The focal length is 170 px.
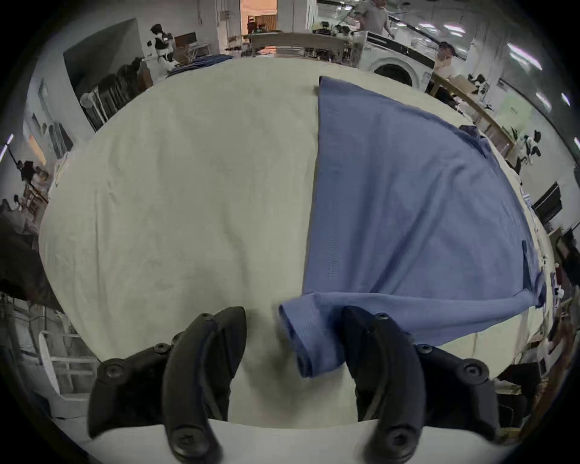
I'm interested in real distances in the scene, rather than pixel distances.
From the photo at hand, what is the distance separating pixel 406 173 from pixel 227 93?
0.335 metres

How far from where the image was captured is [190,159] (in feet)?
0.522

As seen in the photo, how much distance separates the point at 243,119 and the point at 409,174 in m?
0.240

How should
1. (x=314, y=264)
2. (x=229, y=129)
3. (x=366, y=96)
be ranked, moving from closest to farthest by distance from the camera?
(x=314, y=264)
(x=229, y=129)
(x=366, y=96)

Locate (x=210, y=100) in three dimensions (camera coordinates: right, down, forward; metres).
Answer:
(-0.142, -0.237, 0.226)

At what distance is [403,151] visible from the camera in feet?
0.610

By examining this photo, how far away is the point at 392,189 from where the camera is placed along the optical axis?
18.3cm

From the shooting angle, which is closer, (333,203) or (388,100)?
(333,203)

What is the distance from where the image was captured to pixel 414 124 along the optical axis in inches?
8.78

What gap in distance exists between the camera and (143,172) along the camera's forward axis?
0.149m

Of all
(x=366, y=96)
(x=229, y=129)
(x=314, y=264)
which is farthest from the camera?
(x=366, y=96)

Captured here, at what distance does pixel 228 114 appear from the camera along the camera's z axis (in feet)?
0.647

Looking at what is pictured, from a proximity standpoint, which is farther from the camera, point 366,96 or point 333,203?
point 366,96

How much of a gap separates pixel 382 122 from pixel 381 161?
0.081 m

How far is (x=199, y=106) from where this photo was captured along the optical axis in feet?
0.708

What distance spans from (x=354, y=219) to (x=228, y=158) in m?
0.145

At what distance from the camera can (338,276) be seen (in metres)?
0.151

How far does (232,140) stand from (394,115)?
28.0cm

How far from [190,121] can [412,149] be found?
329mm

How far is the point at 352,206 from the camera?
6.80 inches

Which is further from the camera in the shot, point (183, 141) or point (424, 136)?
point (424, 136)

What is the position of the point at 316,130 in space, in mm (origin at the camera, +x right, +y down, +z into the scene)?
(31, -125, 185)

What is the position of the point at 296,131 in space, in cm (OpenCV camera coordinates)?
(0.7, -11.9, 18.0)
